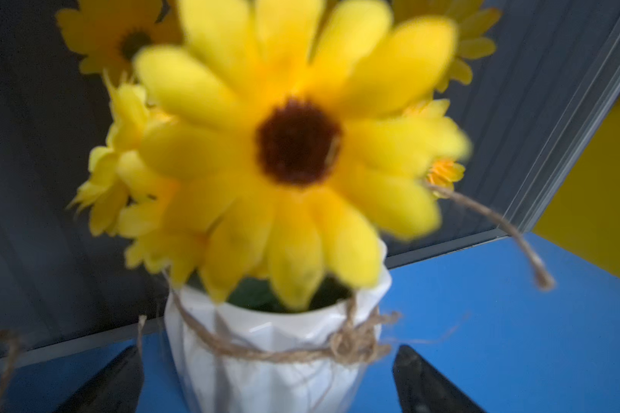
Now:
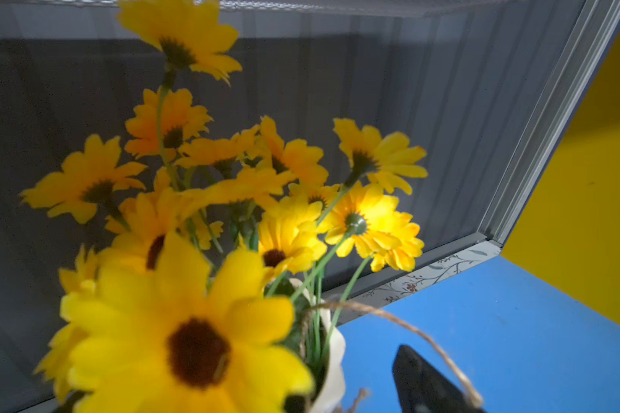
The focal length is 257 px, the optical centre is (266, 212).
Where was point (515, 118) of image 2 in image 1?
[550, 107]
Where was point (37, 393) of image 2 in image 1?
[48, 334]
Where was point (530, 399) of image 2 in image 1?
[568, 356]
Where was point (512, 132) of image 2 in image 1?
[544, 122]
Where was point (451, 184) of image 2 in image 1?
[476, 170]
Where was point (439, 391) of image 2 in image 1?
on the gripper
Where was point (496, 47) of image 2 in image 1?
[538, 23]
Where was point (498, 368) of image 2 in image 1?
[532, 327]
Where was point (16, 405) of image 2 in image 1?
[26, 344]
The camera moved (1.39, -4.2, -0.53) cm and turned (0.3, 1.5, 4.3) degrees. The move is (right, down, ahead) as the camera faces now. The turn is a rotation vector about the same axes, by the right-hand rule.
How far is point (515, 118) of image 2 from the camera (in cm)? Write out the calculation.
Match in image 1: (550, 107)
Lens distortion: small
Corrected for the turn = (550, 107) rotated by (-0.3, -1.5, -4.3) degrees = (527, 91)
Disparity in y = 91 - 118 = -27 px
Pixels from centre = 91 - 212 = -121 px
Depth = (focal length * move down - pixels from centre * move ahead) / disparity = (257 * (-4.2) - (-121) * (-0.53)) / (-27) = (-1079.4 - 64.13) / (-27) = -1143.53 / (-27) = 42.4 cm
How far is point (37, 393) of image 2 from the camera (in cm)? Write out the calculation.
Match in image 1: (48, 334)
Lens distortion: small, but non-square pixels can throw off triangulation
Depth ≈ 29.4 cm
